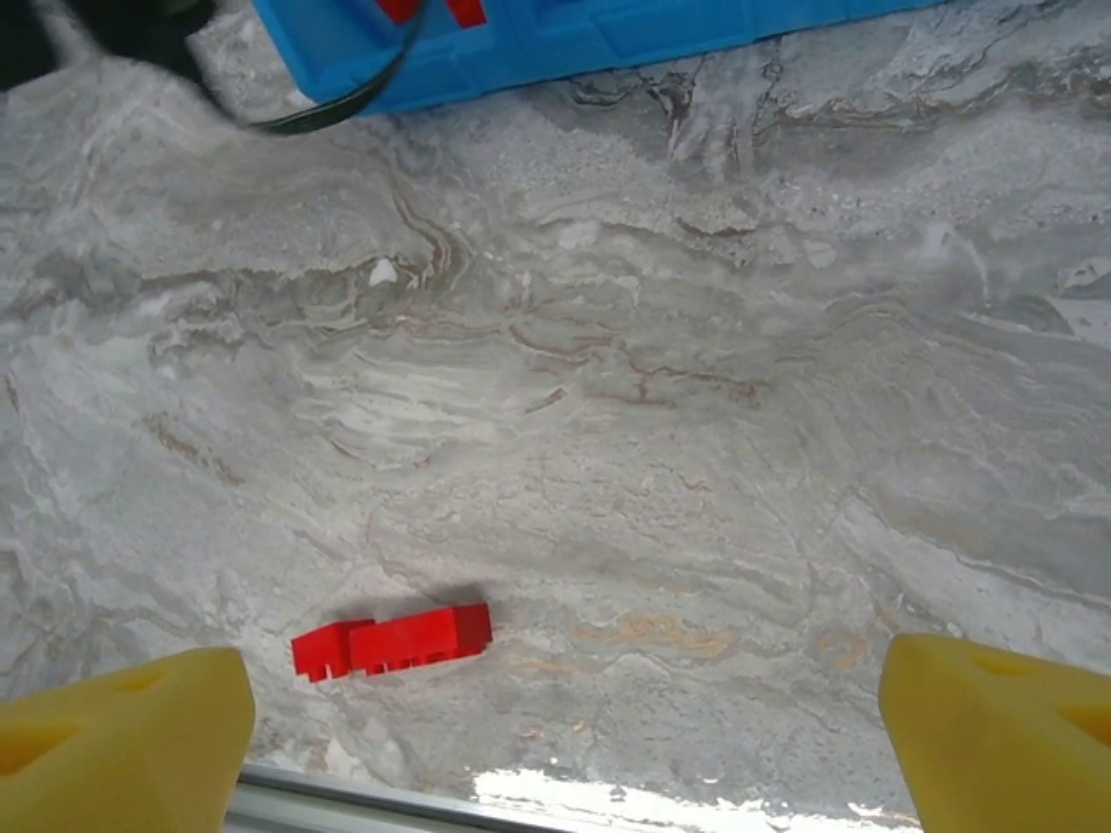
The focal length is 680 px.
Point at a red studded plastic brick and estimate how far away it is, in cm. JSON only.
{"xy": [445, 634], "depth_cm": 31.6}
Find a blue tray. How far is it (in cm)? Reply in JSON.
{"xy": [334, 42], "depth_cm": 41.2}
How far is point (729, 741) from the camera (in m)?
0.281
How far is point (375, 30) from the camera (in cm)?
44.2
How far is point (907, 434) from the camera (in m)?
0.276
